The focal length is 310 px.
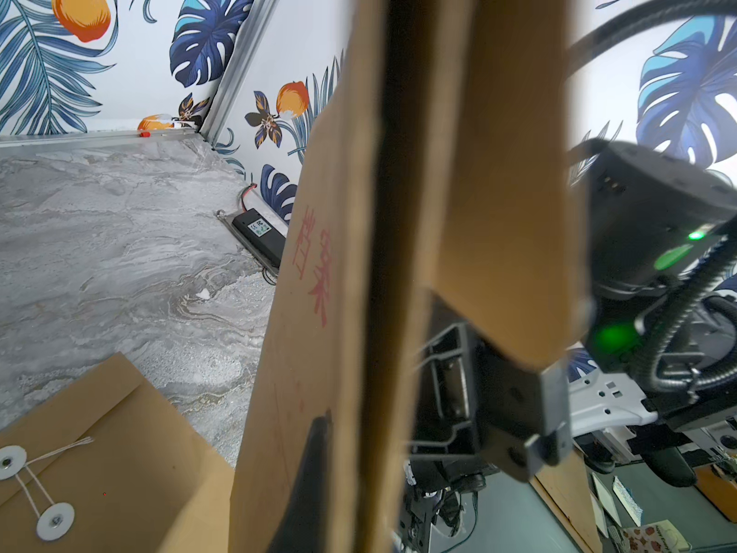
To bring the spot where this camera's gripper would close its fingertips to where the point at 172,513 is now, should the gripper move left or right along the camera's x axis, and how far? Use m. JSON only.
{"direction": "left", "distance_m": 0.184}

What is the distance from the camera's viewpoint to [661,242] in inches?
6.49

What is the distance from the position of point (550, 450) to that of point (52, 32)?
66.4 cm

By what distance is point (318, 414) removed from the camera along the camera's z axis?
0.09m

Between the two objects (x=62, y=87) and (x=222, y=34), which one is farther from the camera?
(x=222, y=34)

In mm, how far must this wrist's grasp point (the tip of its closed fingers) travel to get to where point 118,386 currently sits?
351

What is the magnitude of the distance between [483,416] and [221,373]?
1.196ft

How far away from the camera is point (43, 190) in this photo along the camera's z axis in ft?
1.22

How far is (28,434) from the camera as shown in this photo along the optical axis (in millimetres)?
252

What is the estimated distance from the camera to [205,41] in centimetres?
57.0

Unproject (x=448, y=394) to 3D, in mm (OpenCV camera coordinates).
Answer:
(37, 53, 156)

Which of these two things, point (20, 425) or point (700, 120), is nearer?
point (20, 425)

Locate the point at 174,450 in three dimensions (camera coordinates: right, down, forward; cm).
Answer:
(-21.3, 17.8, 32.6)

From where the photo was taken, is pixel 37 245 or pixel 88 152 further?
pixel 88 152

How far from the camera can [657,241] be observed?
0.541ft

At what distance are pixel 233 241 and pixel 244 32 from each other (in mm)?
436

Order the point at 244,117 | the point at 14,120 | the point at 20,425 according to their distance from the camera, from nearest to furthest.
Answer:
the point at 20,425
the point at 14,120
the point at 244,117

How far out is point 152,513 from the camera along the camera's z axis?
287mm

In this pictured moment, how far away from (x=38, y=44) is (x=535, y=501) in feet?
3.81

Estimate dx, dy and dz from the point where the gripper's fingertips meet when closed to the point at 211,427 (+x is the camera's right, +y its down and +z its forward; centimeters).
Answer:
(-18.3, 12.7, 27.0)

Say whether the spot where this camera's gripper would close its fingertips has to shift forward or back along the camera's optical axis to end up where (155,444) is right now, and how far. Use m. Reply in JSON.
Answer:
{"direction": "forward", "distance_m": 0.220}

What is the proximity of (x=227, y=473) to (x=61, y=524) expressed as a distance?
0.475 ft

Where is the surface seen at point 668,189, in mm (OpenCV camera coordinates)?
(136, -38, 156)

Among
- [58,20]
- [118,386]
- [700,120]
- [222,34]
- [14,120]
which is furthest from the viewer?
[222,34]

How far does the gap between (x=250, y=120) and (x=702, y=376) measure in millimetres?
818

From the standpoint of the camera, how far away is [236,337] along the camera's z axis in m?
0.46

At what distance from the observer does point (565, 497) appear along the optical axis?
0.82 meters
